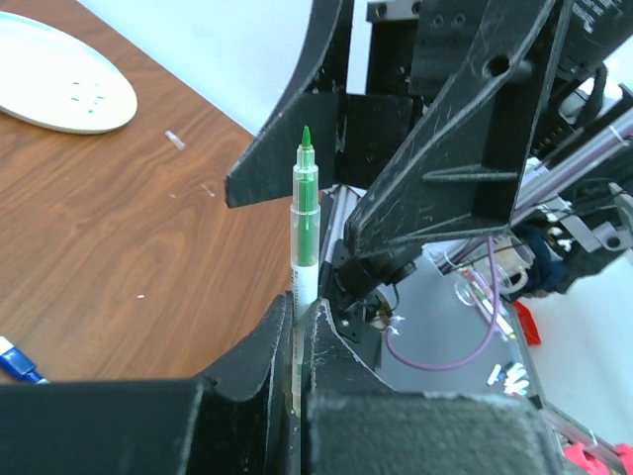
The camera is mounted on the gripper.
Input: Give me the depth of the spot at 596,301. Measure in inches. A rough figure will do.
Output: about 97 inches
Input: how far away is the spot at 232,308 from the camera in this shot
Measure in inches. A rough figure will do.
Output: about 18 inches
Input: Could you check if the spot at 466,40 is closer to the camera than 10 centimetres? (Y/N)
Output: N
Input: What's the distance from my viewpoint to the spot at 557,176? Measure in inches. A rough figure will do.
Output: about 29 inches
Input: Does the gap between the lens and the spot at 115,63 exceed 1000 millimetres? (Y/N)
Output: N
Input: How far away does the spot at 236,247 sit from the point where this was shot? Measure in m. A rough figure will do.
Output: about 0.53 metres
